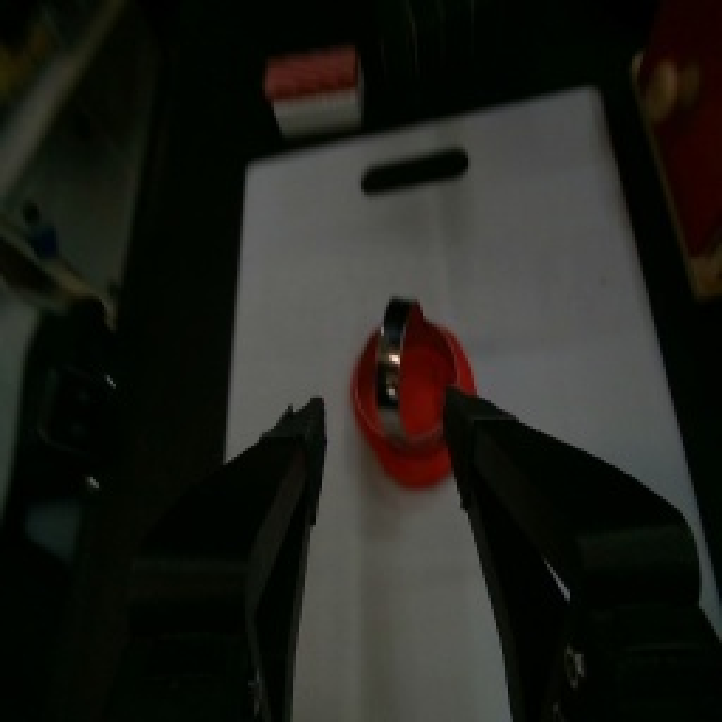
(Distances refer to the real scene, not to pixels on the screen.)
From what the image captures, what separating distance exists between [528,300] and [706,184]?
102 millimetres

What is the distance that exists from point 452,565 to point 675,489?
0.123 m

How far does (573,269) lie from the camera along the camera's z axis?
0.289 m

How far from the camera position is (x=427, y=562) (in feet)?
0.830

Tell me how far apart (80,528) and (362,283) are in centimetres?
24.3

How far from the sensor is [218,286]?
1.171 feet

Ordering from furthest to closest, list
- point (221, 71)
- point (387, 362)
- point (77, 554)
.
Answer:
point (221, 71) → point (77, 554) → point (387, 362)

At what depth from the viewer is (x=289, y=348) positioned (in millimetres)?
322

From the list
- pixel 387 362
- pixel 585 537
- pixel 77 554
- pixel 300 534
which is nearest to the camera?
pixel 585 537

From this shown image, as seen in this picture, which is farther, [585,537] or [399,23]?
[399,23]

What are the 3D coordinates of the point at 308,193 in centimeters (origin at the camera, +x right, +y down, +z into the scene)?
(-4.1, -10.5, 36.5)

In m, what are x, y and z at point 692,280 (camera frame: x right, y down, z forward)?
(0.200, -0.037, 0.262)

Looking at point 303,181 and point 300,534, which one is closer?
point 300,534

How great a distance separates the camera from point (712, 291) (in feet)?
0.829

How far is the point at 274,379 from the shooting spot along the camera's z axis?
0.317m

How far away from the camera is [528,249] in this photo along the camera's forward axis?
0.301 metres

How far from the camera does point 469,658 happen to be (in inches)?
9.16

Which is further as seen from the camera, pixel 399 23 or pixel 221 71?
pixel 221 71

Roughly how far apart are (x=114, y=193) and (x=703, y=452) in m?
0.477

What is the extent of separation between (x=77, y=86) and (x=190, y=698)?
0.463 m

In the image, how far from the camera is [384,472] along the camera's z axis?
0.276m

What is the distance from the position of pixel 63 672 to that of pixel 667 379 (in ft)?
1.304

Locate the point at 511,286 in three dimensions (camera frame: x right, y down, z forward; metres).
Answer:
(0.103, -0.038, 0.295)
